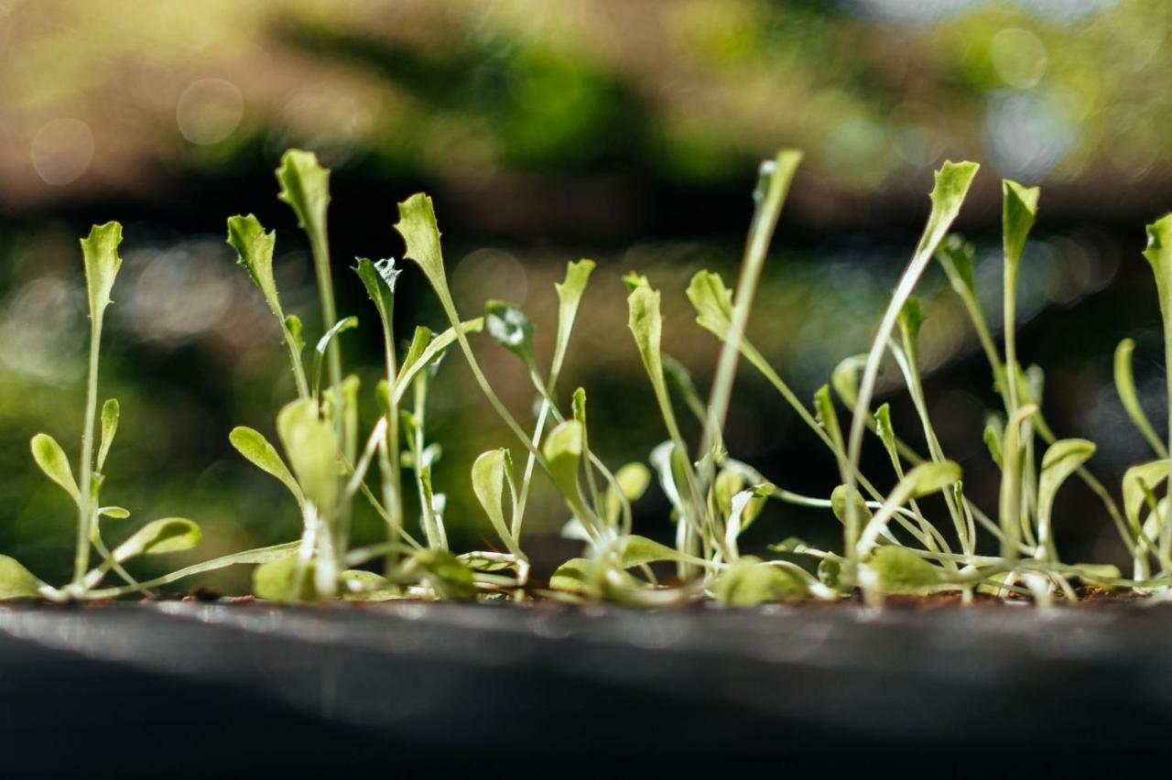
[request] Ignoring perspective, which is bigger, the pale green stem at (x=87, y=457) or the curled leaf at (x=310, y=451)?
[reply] the pale green stem
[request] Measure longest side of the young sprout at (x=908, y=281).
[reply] 2.1 in
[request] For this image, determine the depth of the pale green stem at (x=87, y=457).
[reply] 8.1 in
